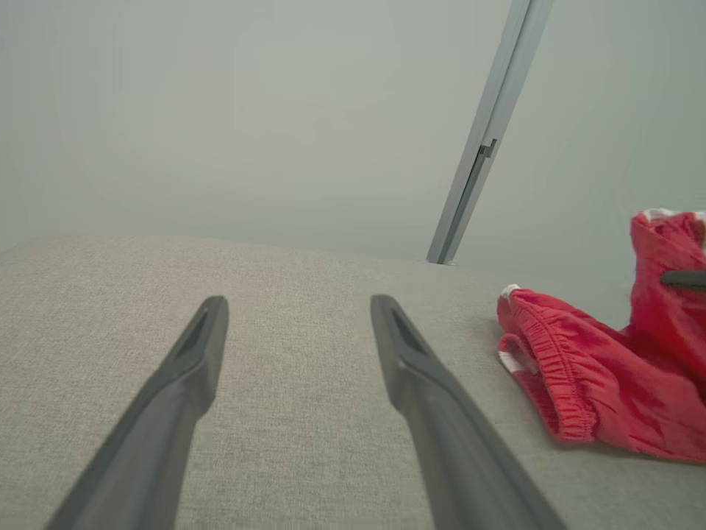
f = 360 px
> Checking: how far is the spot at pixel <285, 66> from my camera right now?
It's roughly 0.600 metres from the lens.
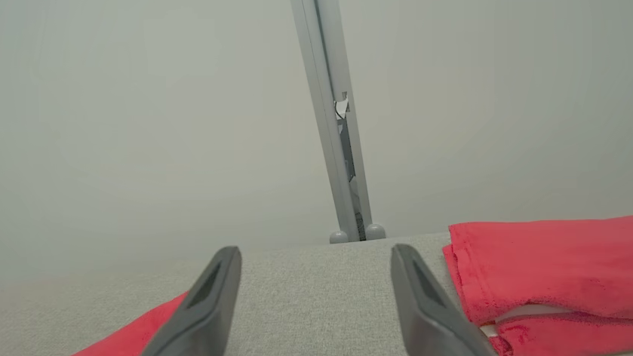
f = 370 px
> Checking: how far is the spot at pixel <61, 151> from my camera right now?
It's roughly 0.761 metres from the lens.
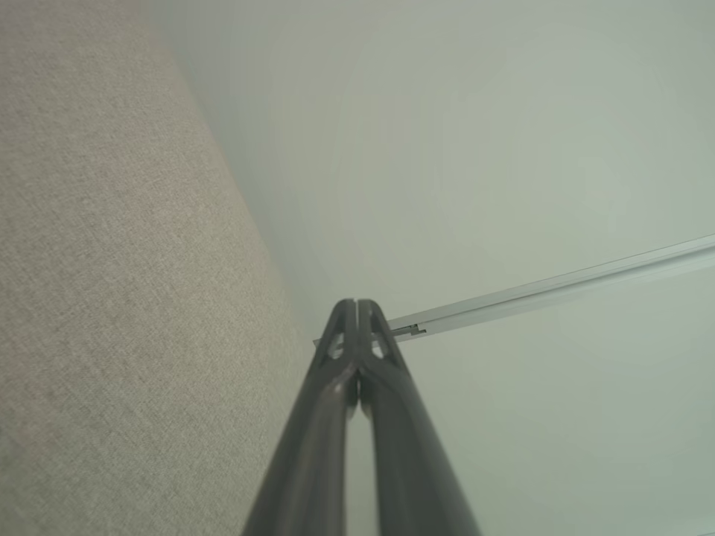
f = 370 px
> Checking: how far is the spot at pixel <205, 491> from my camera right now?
It's roughly 0.208 metres from the lens.
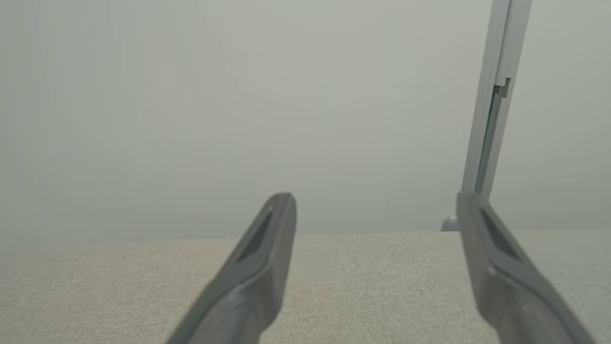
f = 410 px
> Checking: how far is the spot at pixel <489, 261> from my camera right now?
It's roughly 0.075 metres from the lens.
